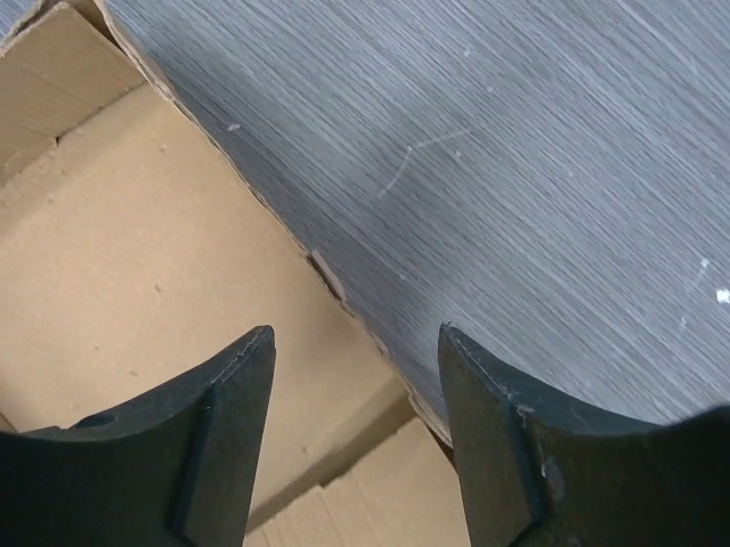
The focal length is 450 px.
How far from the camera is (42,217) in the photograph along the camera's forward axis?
225mm

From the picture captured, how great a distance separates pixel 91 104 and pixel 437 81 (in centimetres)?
16.6

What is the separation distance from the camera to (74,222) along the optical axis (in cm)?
22.5

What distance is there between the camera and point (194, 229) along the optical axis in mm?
225

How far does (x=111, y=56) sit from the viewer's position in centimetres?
18.4

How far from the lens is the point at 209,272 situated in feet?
0.744

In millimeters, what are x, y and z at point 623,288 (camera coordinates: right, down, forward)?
(134, 5, 226)

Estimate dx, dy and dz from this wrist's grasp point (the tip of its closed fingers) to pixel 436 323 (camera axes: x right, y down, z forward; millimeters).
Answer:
(42, 5, 79)

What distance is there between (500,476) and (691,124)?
0.224 metres

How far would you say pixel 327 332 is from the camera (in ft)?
0.751

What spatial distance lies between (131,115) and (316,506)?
0.729 ft

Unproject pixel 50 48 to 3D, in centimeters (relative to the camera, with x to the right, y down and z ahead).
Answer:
(-11.3, -8.5, 16.3)

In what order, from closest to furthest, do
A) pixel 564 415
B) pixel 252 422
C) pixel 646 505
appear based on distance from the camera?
pixel 646 505 < pixel 564 415 < pixel 252 422

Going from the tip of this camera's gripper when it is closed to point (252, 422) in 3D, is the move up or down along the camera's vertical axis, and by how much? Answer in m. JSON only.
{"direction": "down", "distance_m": 0.020}

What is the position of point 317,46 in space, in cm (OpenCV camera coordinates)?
(-2.0, -11.3, 21.7)

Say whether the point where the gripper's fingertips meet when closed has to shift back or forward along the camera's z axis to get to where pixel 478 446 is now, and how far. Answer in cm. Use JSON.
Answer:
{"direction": "back", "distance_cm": 5.1}

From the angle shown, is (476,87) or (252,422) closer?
(252,422)

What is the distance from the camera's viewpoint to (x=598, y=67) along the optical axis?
0.216 meters

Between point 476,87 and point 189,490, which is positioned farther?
point 476,87

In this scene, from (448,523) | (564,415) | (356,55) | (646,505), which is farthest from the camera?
(448,523)

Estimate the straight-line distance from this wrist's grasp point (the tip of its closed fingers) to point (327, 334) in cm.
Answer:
8.2

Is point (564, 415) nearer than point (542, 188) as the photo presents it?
Yes

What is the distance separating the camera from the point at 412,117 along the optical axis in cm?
21.9

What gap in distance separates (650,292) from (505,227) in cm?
8.2

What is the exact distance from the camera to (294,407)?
0.233 meters

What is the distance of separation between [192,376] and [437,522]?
7.60 inches

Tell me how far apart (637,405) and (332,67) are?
0.760 feet
